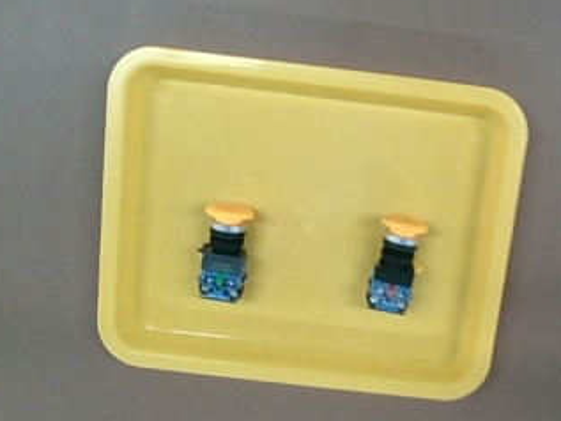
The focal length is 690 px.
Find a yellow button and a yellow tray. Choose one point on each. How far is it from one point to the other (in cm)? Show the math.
Yellow button: at (223, 213), depth ≈ 55.4 cm
Yellow tray: at (330, 151), depth ≈ 57.2 cm
Difference in the image plane ≈ 9.9 cm
Depth difference = 57.2 - 55.4 = 1.8 cm
Distance = √(difference in the image plane² + depth difference²) = √(9.9² + 1.8²) = 10.1 cm
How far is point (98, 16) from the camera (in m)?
0.550
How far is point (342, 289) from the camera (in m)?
0.596
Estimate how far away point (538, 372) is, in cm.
60.4
